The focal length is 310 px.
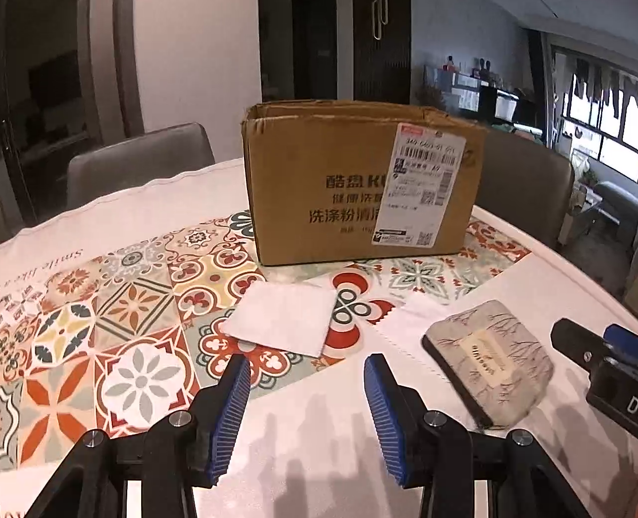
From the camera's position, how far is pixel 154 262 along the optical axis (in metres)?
0.32

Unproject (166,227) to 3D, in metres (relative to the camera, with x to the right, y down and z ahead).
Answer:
(-0.218, -0.049, 0.399)

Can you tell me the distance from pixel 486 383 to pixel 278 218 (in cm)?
22.2

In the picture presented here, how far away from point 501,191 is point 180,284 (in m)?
0.53

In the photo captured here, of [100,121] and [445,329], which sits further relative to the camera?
[100,121]

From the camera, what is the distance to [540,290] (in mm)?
282

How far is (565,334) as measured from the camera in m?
0.12

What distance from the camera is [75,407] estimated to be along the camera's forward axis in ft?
0.52

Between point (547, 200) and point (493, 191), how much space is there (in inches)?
4.28

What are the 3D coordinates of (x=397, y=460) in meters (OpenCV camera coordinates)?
(0.022, 0.054, 0.068)

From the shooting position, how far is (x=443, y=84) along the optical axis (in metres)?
2.62

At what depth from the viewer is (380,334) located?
0.769ft

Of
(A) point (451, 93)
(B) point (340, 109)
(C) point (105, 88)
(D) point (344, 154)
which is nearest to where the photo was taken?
(D) point (344, 154)

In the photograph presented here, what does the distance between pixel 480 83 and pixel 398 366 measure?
3.91 meters

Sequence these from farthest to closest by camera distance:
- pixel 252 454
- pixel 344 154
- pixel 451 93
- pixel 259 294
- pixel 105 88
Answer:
pixel 451 93 > pixel 105 88 > pixel 259 294 > pixel 344 154 > pixel 252 454

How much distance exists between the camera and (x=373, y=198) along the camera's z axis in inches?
10.96

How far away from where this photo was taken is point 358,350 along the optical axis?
222mm

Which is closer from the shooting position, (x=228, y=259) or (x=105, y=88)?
(x=228, y=259)

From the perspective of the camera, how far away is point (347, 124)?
9.28 inches

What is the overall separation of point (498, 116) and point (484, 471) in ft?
13.67

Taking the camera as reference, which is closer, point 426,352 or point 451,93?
point 426,352

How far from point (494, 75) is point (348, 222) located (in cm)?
413.5

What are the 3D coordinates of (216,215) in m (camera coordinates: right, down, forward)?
(-0.146, -0.064, 0.421)
